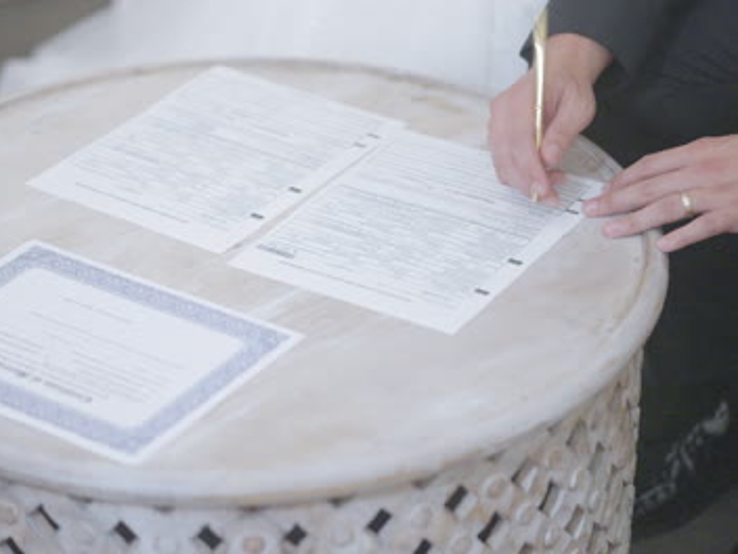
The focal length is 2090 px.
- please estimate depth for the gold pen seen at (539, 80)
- 1.56 meters
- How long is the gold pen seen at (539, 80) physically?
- 0.14 meters
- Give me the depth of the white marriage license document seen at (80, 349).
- 1.38 meters
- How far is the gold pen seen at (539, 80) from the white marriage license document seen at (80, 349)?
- 0.42 meters
